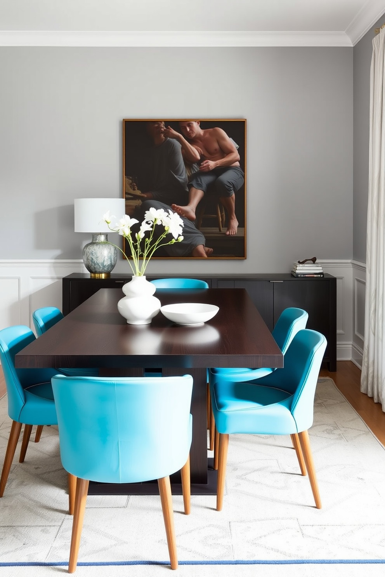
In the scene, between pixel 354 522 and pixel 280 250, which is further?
pixel 280 250

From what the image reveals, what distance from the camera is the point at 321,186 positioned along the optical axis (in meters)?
4.91

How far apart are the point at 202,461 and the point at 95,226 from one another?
2540 millimetres

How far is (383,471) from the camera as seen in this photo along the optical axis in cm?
271

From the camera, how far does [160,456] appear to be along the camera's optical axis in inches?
71.4

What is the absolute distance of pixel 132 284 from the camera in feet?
8.23

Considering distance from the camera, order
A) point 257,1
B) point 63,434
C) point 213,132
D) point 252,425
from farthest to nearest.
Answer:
point 213,132, point 257,1, point 252,425, point 63,434

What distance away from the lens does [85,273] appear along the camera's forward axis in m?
4.83

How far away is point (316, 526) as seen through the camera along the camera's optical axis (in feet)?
7.22

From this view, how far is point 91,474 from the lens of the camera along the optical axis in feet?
5.95

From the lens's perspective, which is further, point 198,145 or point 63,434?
point 198,145

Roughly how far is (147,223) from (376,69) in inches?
87.0

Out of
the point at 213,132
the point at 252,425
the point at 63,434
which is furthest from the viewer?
the point at 213,132

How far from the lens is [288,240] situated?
4957 millimetres

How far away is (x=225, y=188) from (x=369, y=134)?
4.35 ft

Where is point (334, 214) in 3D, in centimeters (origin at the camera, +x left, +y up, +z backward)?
(-134, 70, -493)

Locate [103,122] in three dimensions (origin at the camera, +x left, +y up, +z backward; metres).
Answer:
(0.83, 1.55, -4.85)

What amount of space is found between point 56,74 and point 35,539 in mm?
4087

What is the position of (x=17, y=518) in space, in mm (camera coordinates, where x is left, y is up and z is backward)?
(762, -1002, -2271)

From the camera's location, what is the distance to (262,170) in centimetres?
489

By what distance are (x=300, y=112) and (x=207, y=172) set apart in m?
1.03

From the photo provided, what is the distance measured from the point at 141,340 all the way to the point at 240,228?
293 cm

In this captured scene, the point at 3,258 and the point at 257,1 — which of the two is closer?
the point at 257,1
